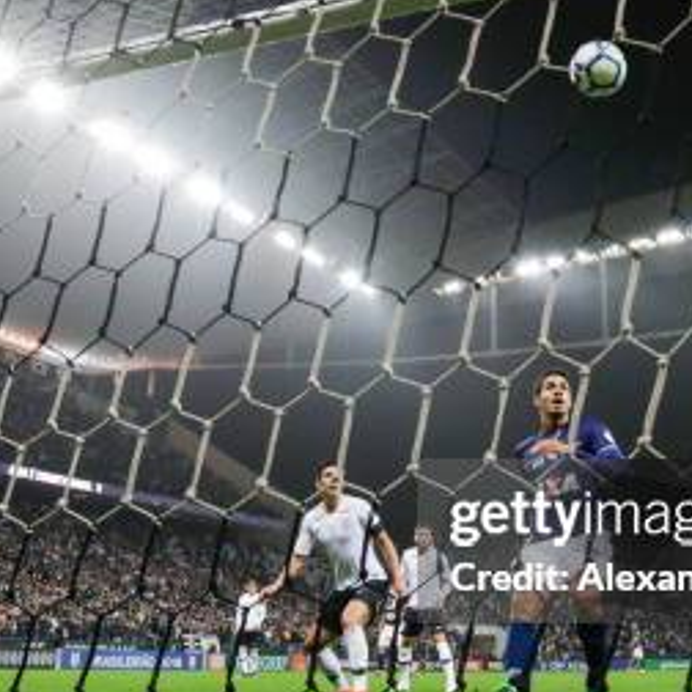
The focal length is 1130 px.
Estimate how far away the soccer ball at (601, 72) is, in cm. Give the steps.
Edges: (567, 68), (628, 68)
True size ≈ 28.7 cm
Apparent size = 628 − 567 = 61 px
Depth = focal length × true size ÷ apparent size = 1130 × 28.7 ÷ 61 = 531.7 cm
